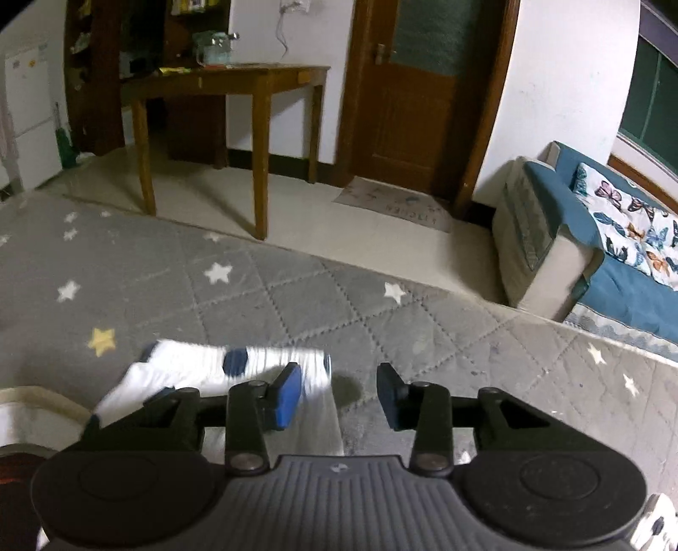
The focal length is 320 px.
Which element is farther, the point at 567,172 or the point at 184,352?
the point at 567,172

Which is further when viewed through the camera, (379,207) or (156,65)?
(156,65)

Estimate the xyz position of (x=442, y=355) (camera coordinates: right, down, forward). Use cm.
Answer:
(6.8, 4.1, 19.5)

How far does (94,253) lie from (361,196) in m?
1.739

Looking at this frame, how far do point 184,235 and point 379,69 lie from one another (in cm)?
189.2

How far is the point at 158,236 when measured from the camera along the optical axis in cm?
25.7

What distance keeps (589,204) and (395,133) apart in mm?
1246

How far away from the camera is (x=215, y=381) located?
0.466ft

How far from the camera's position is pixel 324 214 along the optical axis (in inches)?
64.78

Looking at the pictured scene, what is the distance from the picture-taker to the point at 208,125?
186.6cm

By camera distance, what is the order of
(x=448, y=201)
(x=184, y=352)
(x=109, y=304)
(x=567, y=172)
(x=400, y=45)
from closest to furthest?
(x=184, y=352) < (x=109, y=304) < (x=567, y=172) < (x=400, y=45) < (x=448, y=201)

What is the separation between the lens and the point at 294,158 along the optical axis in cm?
188.7

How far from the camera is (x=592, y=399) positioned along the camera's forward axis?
172 millimetres

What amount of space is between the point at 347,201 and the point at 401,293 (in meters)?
1.630

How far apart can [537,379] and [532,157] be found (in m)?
1.786

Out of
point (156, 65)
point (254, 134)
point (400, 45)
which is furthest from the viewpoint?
point (156, 65)

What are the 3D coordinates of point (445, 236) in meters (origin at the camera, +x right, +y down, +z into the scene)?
(0.580, -0.307, 1.612)

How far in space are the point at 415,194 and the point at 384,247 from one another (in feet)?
2.338

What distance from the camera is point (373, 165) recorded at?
1.967m

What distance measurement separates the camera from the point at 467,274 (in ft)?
4.571

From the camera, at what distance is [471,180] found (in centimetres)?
163.3

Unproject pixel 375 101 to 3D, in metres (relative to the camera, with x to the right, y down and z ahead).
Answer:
(0.229, -1.195, 1.687)

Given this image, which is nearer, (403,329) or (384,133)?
(403,329)
